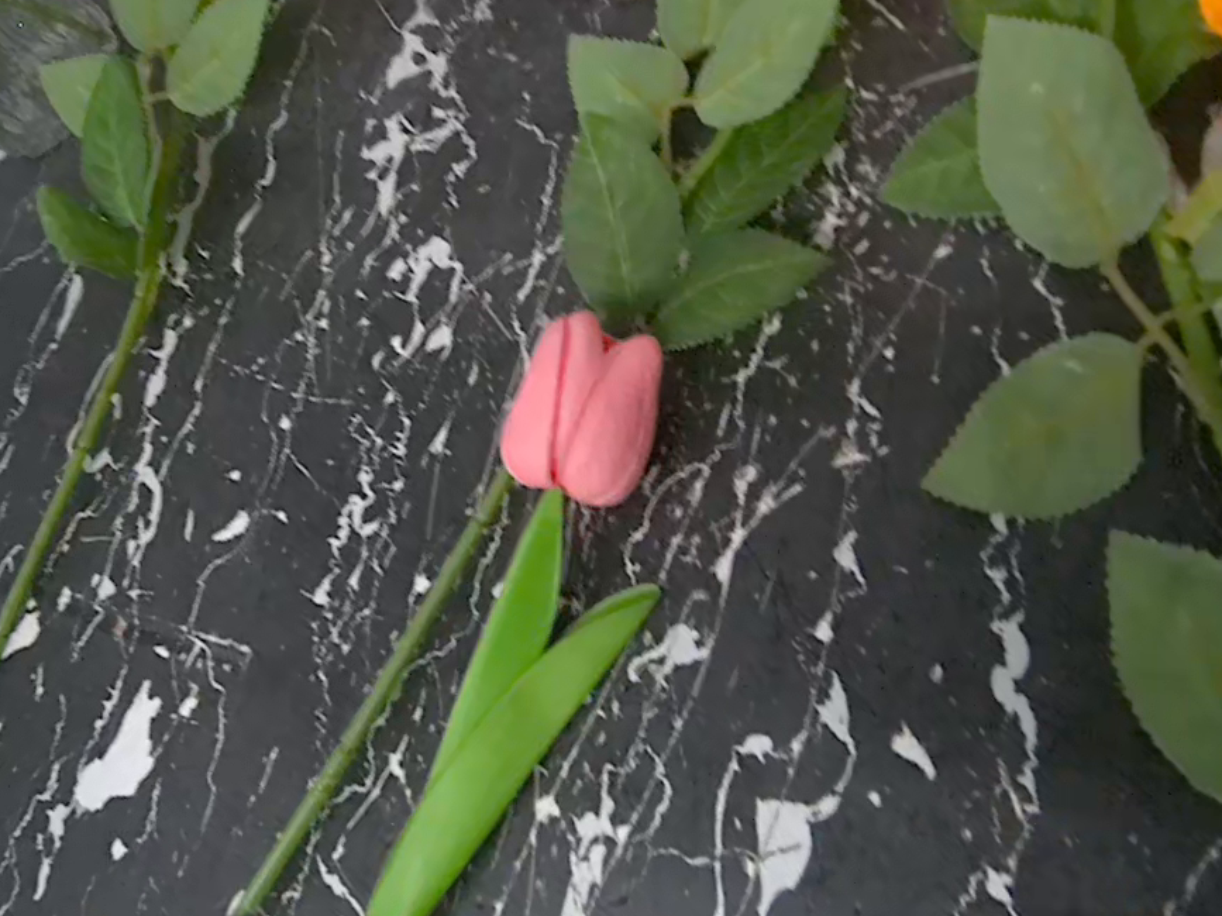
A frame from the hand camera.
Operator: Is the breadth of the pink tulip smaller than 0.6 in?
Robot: no
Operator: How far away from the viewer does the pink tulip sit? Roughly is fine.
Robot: 9 in
